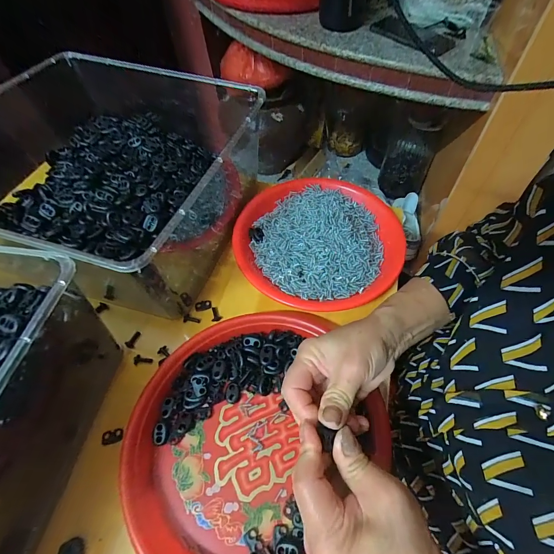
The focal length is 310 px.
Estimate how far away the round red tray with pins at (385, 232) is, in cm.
42.9
